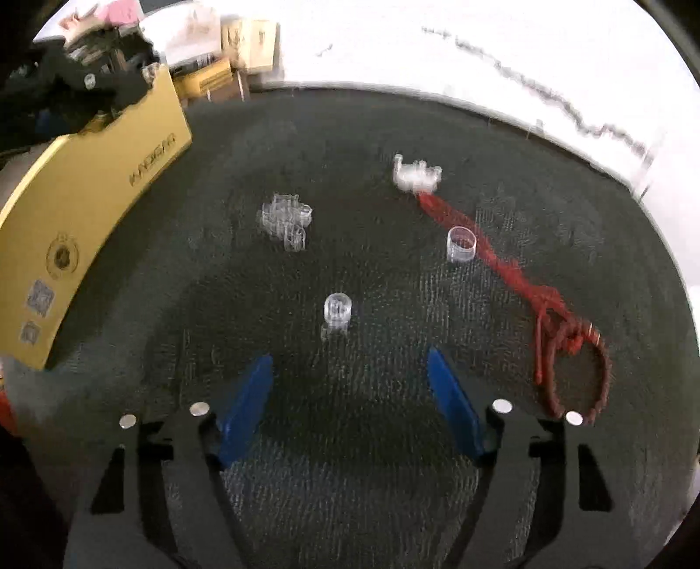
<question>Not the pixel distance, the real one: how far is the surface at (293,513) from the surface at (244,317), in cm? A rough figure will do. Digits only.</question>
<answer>10</answer>
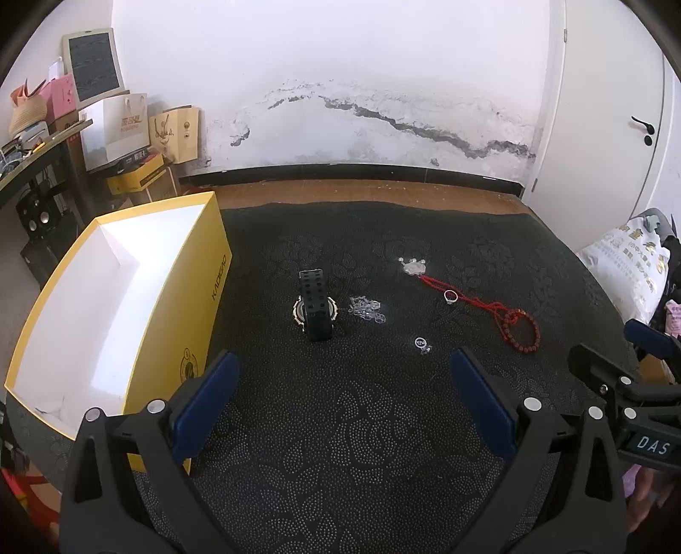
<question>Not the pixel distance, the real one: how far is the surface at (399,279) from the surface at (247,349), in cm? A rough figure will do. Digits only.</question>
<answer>21</answer>
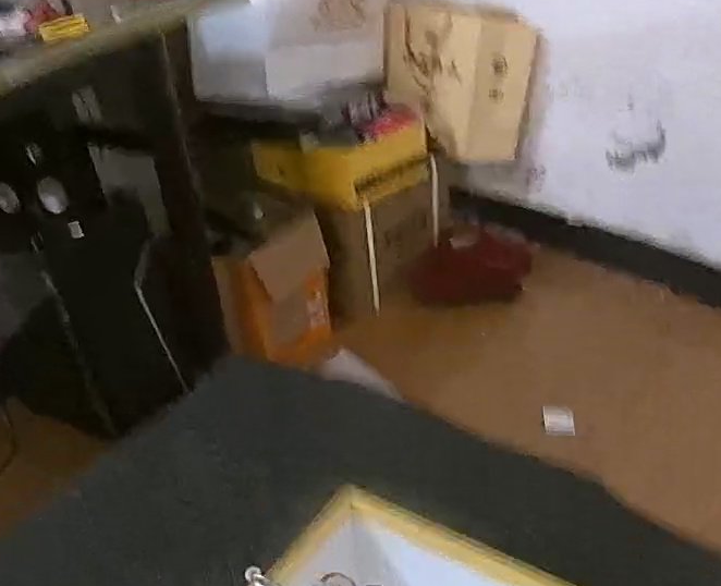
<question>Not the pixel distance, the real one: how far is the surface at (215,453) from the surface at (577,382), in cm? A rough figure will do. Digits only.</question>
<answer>90</answer>
